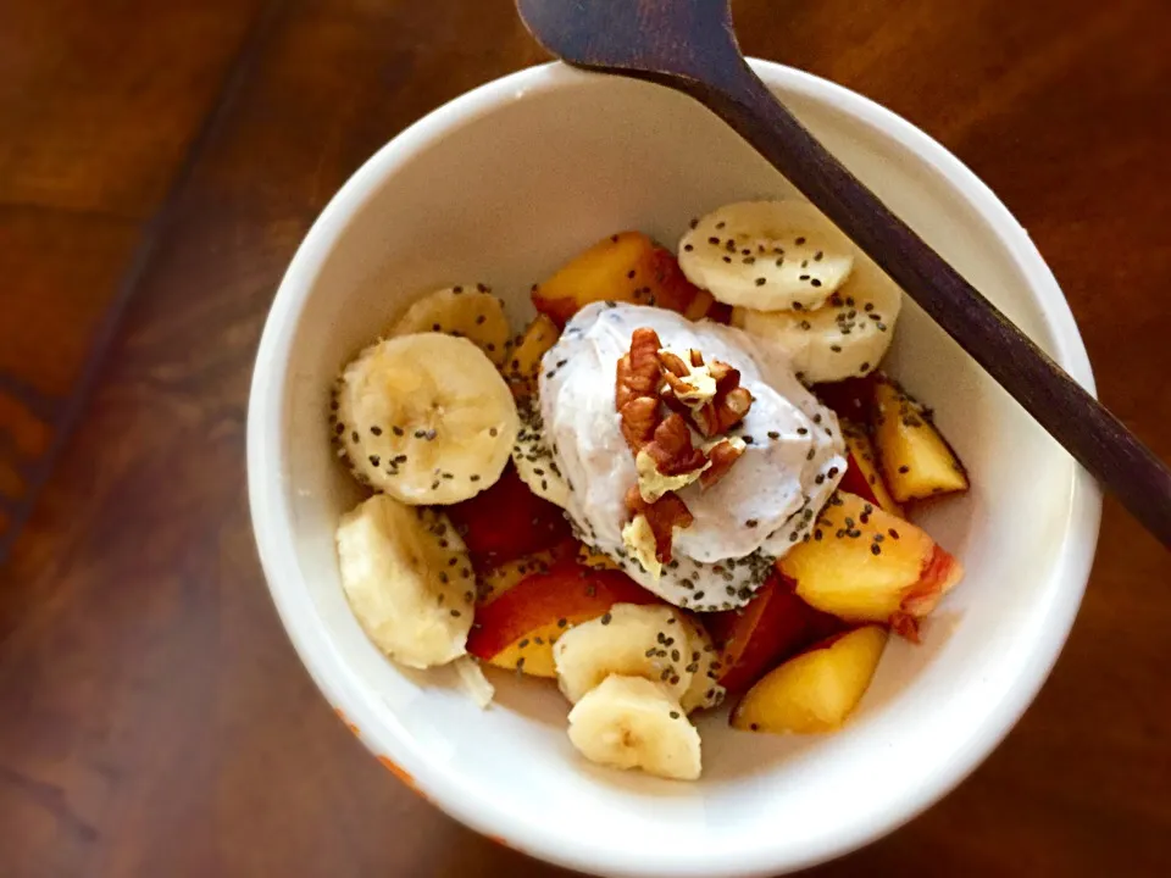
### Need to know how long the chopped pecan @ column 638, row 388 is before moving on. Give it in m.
~0.020 m

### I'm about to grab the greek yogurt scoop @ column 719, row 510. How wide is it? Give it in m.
~0.052 m

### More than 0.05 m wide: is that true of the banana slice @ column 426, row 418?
no

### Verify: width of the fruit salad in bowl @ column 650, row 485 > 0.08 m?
yes

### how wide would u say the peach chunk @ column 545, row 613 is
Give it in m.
~0.018 m

